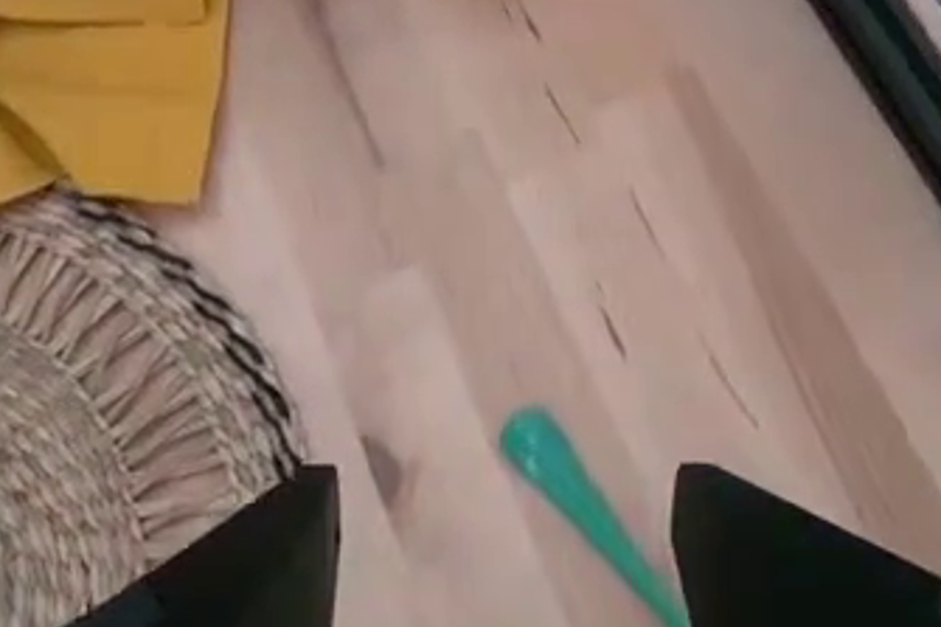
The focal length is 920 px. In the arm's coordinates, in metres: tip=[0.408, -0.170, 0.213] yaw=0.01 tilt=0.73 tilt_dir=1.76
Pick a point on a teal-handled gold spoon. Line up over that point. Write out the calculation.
Teal-handled gold spoon: pixel (535, 442)
Where the gripper would land: (543, 613)
Error right in the picture ≈ 0.000 m
Error up in the picture ≈ 0.057 m
Picture right, in the arm's axes = (cos(yaw), sin(yaw)) = (cos(0.01), sin(0.01)) = (1.000, 0.010)
Picture up, in the arm's axes = (-sin(yaw), cos(yaw)) = (-0.010, 1.000)
Move = error right × picture right + error up × picture up = 0.000 × (1.000, 0.010) + 0.057 × (-0.010, 1.000) = (-0.001, 0.057) m
Goal = tip + move = (0.408, -0.170) + (-0.001, 0.057) = (0.407, -0.113) m
Distance to move = √((-0.001)² + 0.057²) = 0.057 m
Lined up before the move (within 0.02 m)? 0.057 ≥ 0.02, so no
